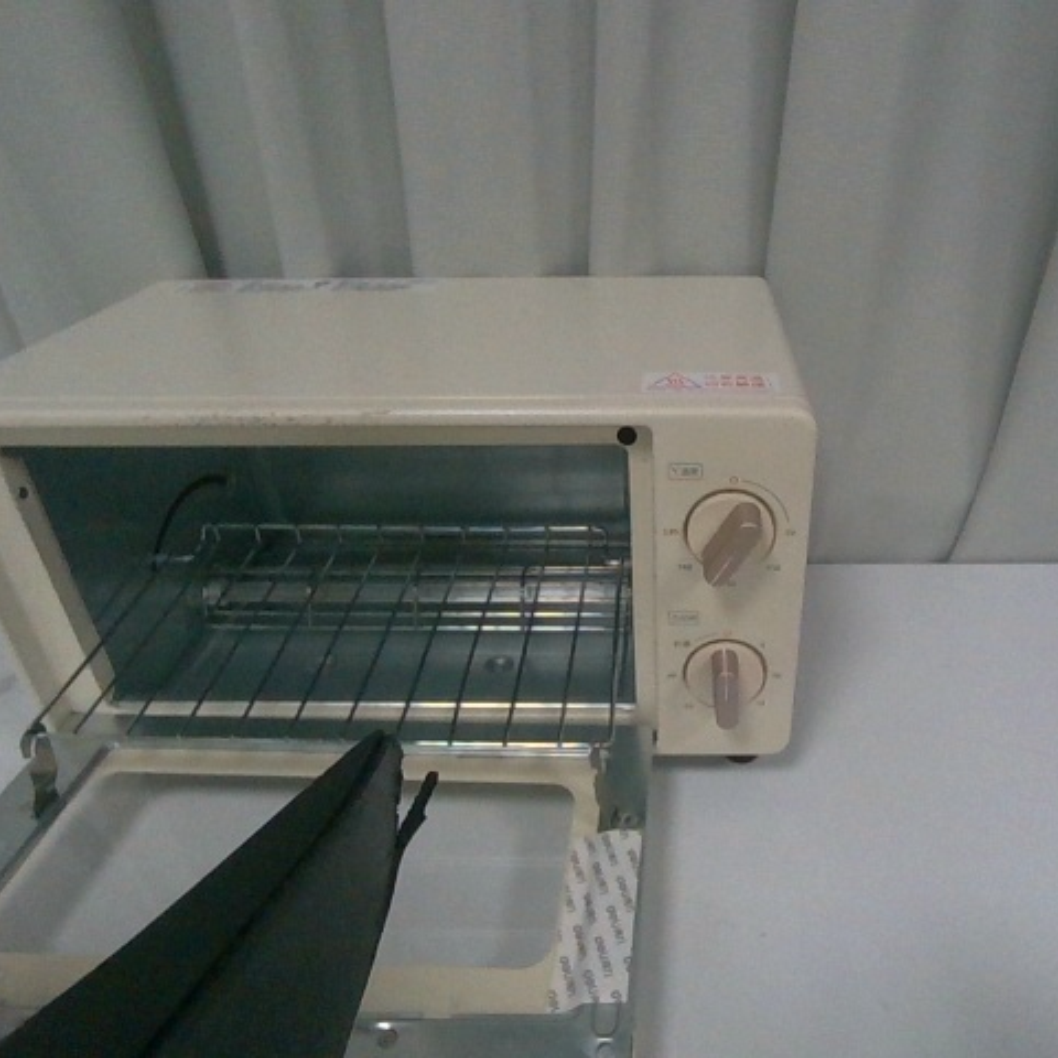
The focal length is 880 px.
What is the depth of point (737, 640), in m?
0.384
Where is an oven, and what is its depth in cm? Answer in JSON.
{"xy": [481, 519], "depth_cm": 54.5}
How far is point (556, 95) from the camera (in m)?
0.451
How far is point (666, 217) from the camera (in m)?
0.484
